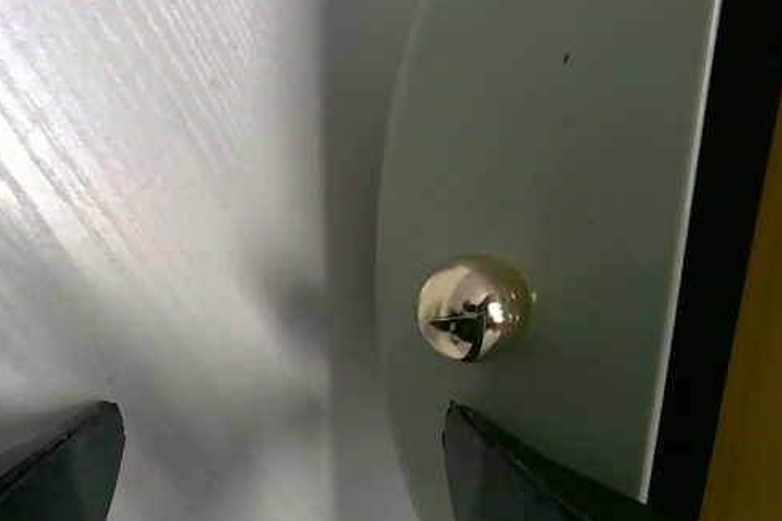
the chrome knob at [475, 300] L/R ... right
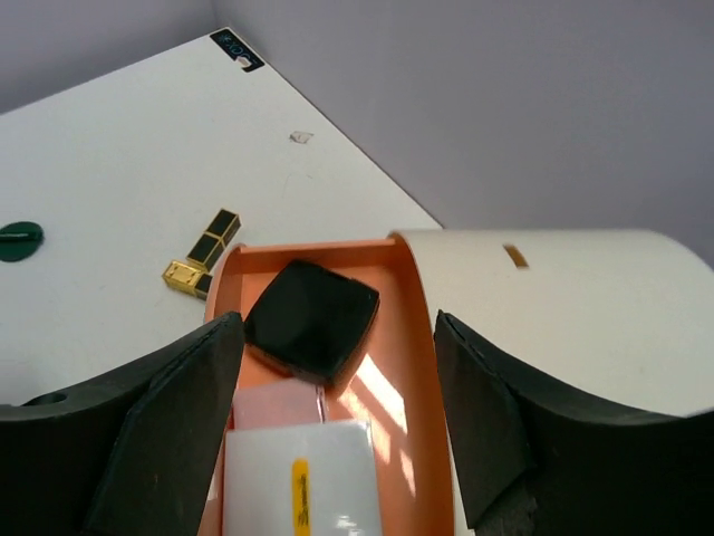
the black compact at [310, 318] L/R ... left
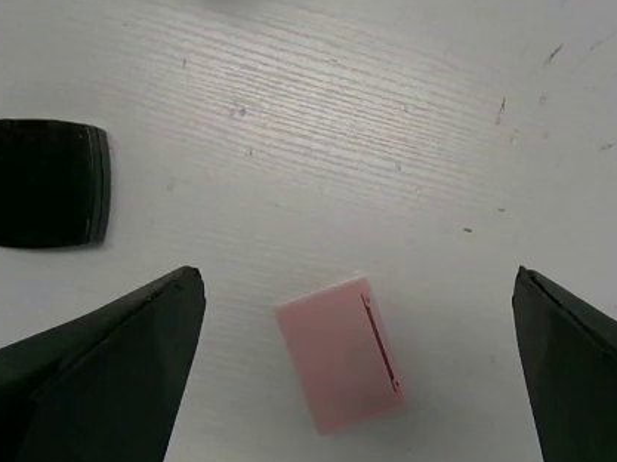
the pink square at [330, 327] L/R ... left
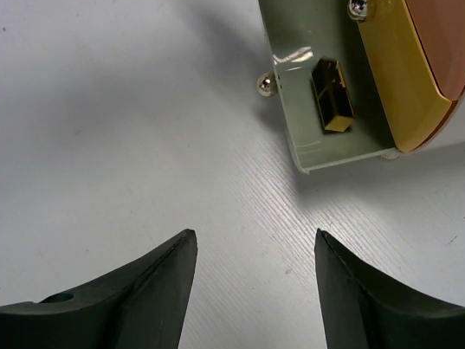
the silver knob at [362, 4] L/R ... right
